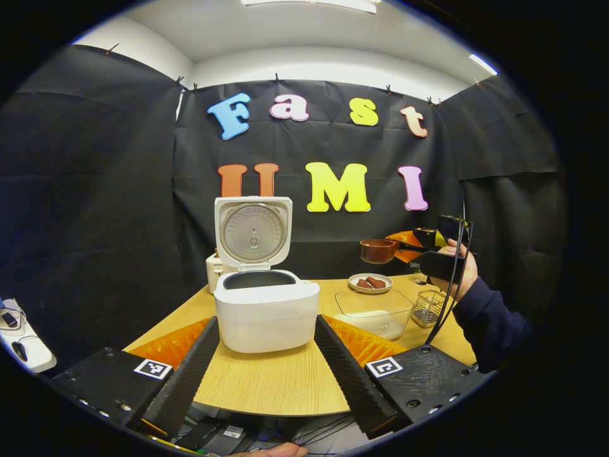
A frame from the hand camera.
**Which is more close to camera, point (106, 203) or point (358, 217)?**
Point (106, 203)

**Which is more close to camera, point (281, 171) or point (262, 339)?**
Point (262, 339)

**Which is more close to camera, point (438, 205) or point (176, 306)?**
Point (176, 306)

**What distance is point (342, 209) from the camera at?**
About 100.4 cm

**Between point (438, 205) and point (358, 217), how far is it?**
About 52.3 cm

**Now find how far point (281, 171) is from point (106, 203).**
About 83.2 cm

